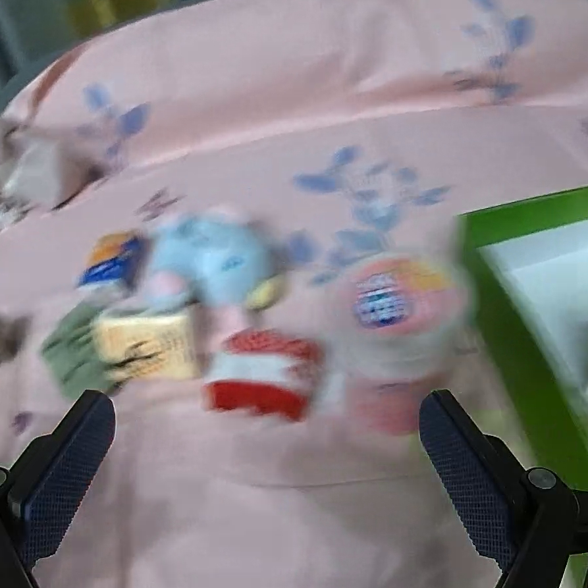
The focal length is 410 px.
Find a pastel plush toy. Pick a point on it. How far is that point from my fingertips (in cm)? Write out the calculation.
Where the fingertips would meet: at (271, 392), depth: about 12.9 cm
Pastel plush toy: at (211, 259), depth: about 30.6 cm
Ahead = object depth - fingertip depth = 30.6 - 12.9 = 17.7 cm
Right of the fingertips: about -4.4 cm
Down from the fingertips: about -5.2 cm
Distance = sqrt(ahead^2 + right^2 + down^2) = sqrt(17.7^2 + (-4.4)^2 + (-5.2)^2) = 19.0 cm
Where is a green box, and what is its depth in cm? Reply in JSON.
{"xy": [544, 399], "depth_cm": 17.2}
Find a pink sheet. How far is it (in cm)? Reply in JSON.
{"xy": [230, 548], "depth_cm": 20.7}
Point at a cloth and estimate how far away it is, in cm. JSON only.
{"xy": [68, 351], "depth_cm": 32.5}
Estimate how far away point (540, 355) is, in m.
0.17
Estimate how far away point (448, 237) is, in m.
0.33
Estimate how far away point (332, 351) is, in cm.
29.0
